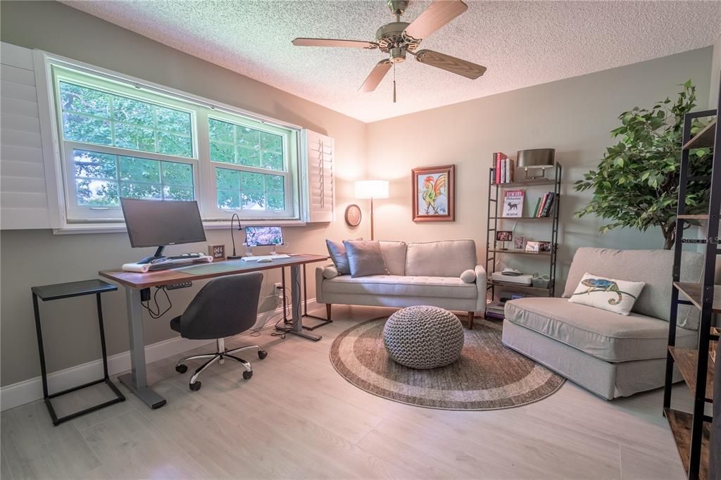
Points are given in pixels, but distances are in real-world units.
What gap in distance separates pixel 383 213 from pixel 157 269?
3.00 metres

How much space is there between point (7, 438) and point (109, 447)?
557 millimetres

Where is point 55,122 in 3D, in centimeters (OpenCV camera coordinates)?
(-191, -73, 197)

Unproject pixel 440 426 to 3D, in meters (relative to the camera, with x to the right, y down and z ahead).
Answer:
(0.42, 0.97, 1.63)

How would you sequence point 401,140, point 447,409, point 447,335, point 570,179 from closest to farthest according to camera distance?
point 447,409
point 447,335
point 570,179
point 401,140

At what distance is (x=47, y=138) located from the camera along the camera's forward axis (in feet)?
6.28

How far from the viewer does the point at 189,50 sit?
2541 mm

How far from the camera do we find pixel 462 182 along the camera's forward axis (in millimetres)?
3863

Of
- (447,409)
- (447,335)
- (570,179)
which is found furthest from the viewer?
(570,179)

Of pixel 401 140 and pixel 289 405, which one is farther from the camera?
pixel 401 140

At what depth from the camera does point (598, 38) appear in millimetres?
2393

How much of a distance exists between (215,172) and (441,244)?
2449 mm

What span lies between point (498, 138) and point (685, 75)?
59.4 inches

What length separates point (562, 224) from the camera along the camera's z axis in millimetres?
3248

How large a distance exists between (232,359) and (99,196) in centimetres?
151

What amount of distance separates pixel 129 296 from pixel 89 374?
2.36ft

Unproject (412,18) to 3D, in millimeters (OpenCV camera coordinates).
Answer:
(362, -1529, 2172)

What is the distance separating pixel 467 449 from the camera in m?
1.47

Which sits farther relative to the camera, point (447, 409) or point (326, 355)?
point (326, 355)

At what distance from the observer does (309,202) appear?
360 centimetres

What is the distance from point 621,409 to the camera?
1.75 metres

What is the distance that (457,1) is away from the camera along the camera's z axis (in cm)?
143

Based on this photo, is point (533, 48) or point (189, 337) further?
point (533, 48)
